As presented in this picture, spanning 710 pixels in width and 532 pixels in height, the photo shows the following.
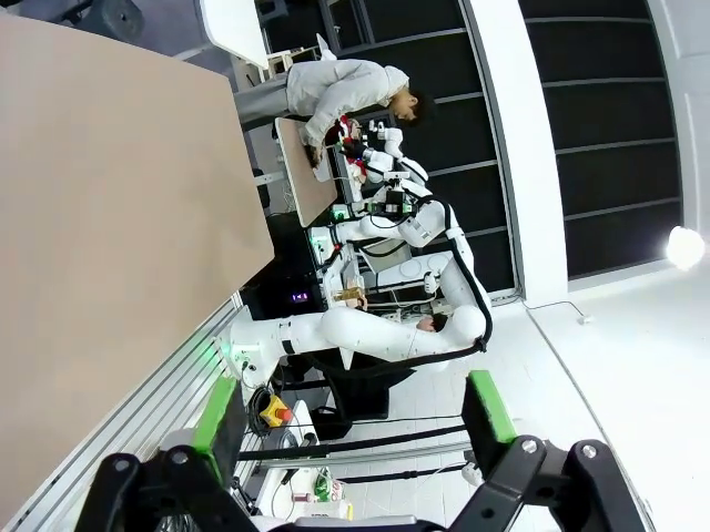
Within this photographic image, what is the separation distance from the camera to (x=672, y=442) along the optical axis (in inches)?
88.06

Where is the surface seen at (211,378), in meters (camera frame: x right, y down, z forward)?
(-0.372, 0.272, 0.991)

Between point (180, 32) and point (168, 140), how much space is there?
2387 millimetres

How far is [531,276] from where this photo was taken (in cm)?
477.8

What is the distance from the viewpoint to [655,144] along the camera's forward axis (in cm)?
405.0

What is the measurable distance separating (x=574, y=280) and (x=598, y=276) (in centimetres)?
36.7

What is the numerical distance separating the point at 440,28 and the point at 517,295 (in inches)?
139.92

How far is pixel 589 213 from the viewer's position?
4516 millimetres

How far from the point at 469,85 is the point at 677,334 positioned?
374.1cm

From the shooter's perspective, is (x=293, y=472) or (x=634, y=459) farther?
(x=634, y=459)

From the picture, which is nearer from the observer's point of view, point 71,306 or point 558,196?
point 71,306

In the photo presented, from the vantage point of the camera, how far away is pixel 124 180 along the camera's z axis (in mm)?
598

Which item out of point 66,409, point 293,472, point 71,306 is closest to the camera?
point 66,409

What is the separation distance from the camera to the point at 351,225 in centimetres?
243.0

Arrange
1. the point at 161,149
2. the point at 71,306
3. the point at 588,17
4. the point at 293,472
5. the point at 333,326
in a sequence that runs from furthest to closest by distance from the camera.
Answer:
1. the point at 588,17
2. the point at 293,472
3. the point at 333,326
4. the point at 161,149
5. the point at 71,306

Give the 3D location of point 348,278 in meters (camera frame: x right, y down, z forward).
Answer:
(-0.028, 0.025, 2.762)

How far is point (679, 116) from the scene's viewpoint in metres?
3.736

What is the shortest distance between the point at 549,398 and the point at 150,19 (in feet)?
14.517

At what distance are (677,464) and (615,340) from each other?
1797mm

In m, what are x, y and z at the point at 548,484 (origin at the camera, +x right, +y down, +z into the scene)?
(0.052, 0.056, 0.089)

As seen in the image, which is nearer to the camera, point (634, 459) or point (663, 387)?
point (634, 459)

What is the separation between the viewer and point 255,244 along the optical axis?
1.121 m

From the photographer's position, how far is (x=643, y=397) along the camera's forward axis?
2800 mm
